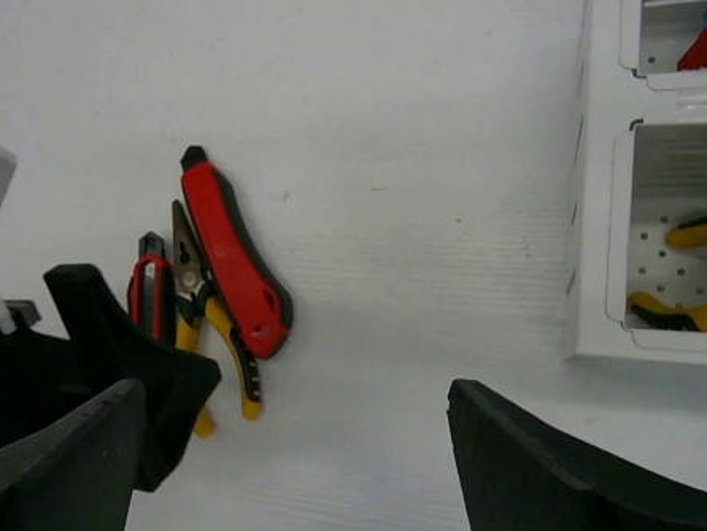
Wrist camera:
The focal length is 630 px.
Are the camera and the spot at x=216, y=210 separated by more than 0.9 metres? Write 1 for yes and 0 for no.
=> 0
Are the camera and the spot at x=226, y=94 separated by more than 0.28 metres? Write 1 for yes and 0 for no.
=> 1
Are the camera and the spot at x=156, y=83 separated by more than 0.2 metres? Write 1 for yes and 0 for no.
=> 1
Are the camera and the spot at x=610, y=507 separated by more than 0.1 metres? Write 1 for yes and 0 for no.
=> 0
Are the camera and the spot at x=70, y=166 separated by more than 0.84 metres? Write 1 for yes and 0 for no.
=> 0
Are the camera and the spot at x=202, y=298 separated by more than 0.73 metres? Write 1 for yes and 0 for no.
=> 0
